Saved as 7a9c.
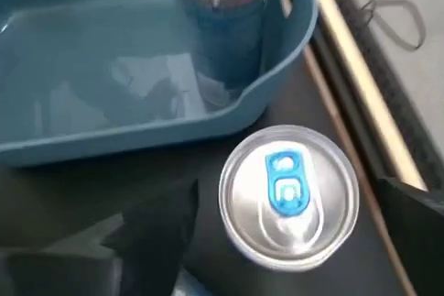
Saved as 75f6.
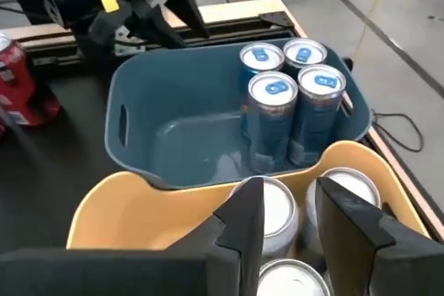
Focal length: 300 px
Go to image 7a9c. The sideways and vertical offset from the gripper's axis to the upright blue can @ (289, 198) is 0.0 centimeters to the right and 0.4 centimeters down.
